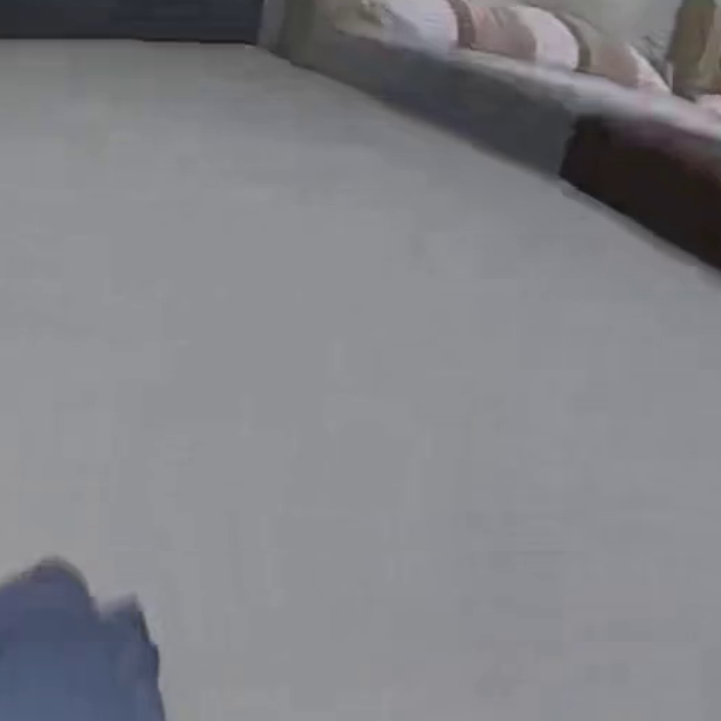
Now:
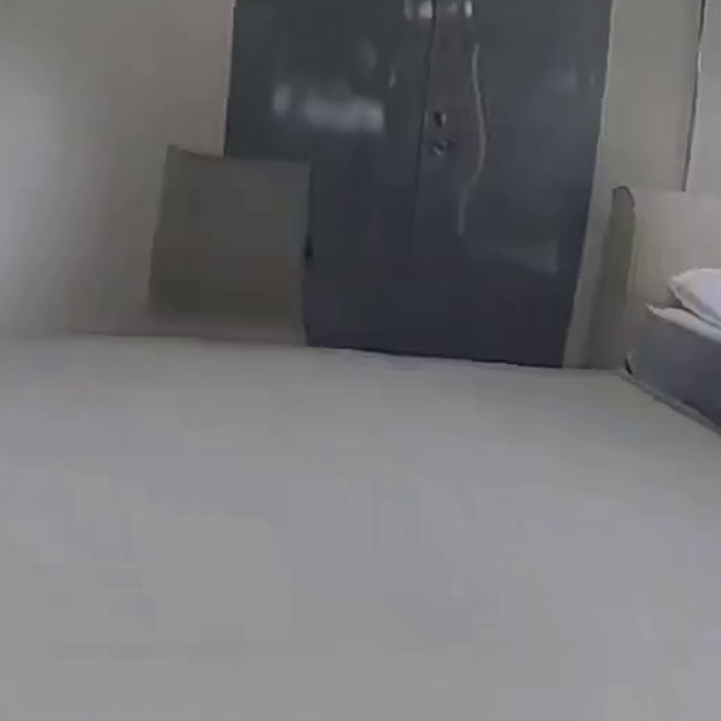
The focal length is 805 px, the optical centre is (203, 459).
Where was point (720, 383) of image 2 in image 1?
[412, 82]
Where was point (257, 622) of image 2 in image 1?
out of view
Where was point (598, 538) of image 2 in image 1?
[113, 144]
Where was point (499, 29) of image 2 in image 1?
out of view
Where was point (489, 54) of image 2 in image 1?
out of view
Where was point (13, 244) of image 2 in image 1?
out of view
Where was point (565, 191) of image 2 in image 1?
out of view
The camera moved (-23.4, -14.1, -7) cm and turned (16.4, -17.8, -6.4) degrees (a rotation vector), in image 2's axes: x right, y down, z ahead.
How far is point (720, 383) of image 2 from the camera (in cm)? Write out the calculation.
Match in image 1: (412, 82)
Lens distortion: too large to triangulate
Estimated depth: about 223.7 cm
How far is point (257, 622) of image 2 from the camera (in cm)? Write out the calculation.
Match in image 1: out of view, so can't triangulate
Estimated depth: about 54.5 cm
